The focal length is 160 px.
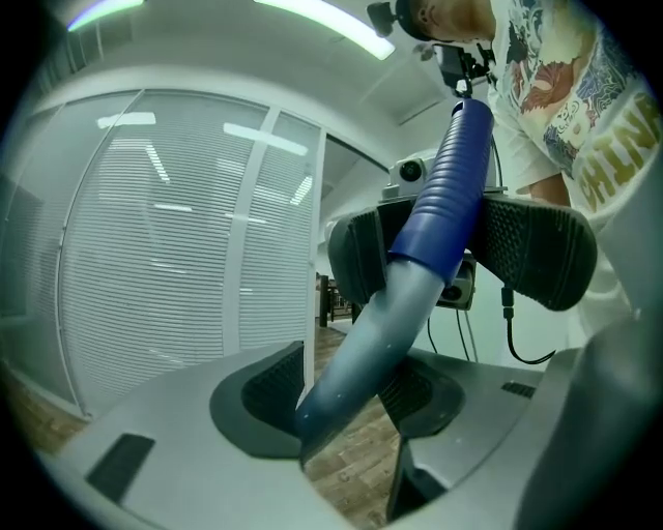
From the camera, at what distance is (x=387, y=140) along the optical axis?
5.571ft

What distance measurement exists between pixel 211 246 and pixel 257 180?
491 millimetres

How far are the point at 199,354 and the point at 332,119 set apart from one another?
212.5 centimetres

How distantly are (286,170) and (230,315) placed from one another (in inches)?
38.92

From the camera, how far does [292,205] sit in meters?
0.98

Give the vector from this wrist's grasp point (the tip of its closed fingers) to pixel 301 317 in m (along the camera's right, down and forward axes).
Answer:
(-0.214, 0.278, 0.835)

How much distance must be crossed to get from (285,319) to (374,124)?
2.41 meters

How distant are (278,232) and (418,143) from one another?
2425 millimetres

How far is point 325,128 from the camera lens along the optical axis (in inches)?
45.64

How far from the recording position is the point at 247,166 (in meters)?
0.82

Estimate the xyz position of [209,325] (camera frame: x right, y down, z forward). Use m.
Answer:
(-0.657, 0.321, 0.665)

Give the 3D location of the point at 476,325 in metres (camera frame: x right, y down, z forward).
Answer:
(1.174, 0.506, 0.987)

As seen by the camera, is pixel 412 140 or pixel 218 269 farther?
pixel 412 140

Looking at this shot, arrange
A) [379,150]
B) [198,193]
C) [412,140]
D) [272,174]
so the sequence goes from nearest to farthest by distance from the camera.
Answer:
[198,193] < [272,174] < [379,150] < [412,140]

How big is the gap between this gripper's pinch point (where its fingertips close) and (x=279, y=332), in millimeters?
892

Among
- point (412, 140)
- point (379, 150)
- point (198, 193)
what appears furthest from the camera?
point (412, 140)

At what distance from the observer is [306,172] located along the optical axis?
1050 millimetres

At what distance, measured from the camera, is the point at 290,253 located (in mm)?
949

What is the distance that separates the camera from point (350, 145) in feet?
4.30

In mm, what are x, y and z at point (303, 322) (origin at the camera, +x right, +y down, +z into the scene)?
(-200, 366, 946)

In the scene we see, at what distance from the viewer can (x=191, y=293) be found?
0.63 metres

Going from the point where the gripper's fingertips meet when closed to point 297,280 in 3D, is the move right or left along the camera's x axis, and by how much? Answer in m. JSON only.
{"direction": "left", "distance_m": 0.238}

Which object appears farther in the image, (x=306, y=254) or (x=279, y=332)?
(x=306, y=254)

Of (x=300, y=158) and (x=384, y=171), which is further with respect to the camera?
(x=384, y=171)

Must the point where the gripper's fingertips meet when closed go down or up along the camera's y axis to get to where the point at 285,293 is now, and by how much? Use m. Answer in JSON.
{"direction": "down", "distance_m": 0.119}

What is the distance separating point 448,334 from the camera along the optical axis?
3.790 feet

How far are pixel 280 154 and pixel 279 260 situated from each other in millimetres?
764
